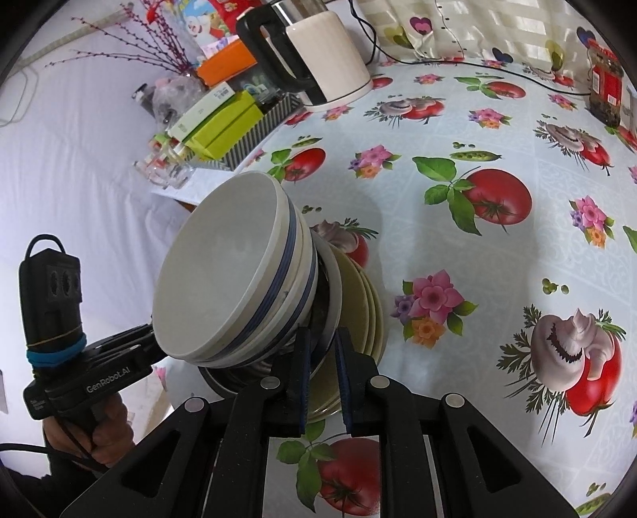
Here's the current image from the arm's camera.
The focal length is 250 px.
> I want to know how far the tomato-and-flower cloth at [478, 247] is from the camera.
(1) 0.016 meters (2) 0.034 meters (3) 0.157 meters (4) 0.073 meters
(3) 0.157 meters
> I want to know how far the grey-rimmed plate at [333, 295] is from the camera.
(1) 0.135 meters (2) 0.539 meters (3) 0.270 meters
(1) 0.135 meters
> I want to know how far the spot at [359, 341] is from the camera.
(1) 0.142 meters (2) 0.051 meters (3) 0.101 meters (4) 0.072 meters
(1) 0.142 meters
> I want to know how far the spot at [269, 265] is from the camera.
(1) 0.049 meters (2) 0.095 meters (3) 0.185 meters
(2) 0.095 meters
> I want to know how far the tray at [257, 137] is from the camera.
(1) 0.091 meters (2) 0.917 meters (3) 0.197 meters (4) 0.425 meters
(4) 0.425 meters
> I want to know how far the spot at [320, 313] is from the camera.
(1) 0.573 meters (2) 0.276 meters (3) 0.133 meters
(3) 0.133 meters
